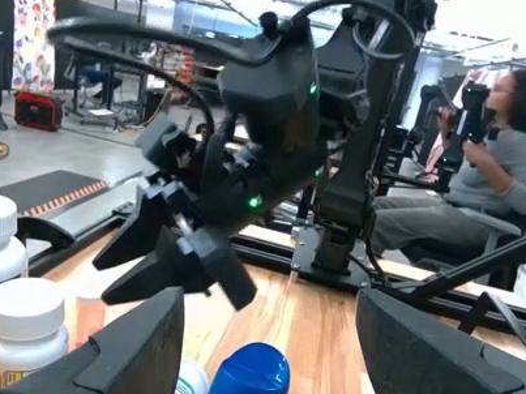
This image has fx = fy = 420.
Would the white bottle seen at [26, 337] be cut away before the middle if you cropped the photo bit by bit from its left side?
Yes.
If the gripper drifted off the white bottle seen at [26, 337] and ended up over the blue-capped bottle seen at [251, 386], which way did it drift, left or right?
Right.
